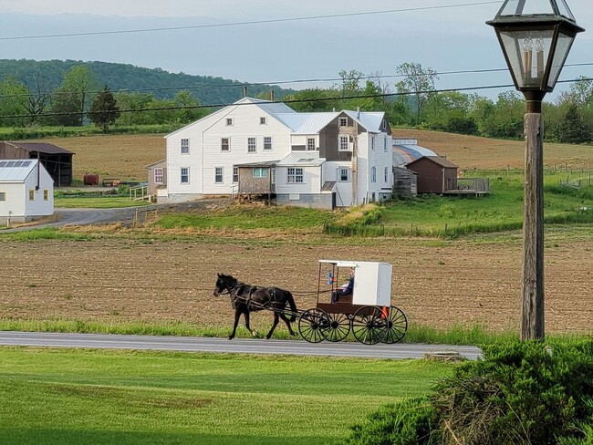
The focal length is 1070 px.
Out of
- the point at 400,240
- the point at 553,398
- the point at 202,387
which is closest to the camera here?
the point at 553,398

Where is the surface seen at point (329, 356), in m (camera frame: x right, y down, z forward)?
(0.79, 3.18, 25.39)

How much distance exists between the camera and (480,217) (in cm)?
6669

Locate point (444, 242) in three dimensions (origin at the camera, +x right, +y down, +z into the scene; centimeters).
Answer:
(797, 105, 5731)

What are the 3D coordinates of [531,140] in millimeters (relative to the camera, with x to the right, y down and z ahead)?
(1915, -666, 8688)

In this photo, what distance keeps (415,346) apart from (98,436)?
1774 cm

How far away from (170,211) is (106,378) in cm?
5126

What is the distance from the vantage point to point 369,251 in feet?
171

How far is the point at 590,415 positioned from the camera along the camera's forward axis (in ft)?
22.1

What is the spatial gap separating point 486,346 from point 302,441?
4.31m

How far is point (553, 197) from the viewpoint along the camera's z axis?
7962 centimetres

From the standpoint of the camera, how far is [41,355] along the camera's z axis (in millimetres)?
24422

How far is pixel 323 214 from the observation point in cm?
6788

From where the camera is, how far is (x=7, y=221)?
2884 inches

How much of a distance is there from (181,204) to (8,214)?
12.1 meters

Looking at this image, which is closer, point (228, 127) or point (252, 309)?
point (252, 309)

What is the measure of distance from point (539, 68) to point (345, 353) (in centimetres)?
1841

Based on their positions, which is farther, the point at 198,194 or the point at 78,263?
the point at 198,194

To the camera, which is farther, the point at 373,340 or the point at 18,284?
the point at 18,284

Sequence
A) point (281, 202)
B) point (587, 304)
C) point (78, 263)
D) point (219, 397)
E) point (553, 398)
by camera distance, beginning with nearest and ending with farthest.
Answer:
point (553, 398)
point (219, 397)
point (587, 304)
point (78, 263)
point (281, 202)

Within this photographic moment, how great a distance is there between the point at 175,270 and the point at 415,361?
78.2 ft

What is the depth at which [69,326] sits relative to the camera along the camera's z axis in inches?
1231

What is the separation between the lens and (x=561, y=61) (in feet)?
28.2
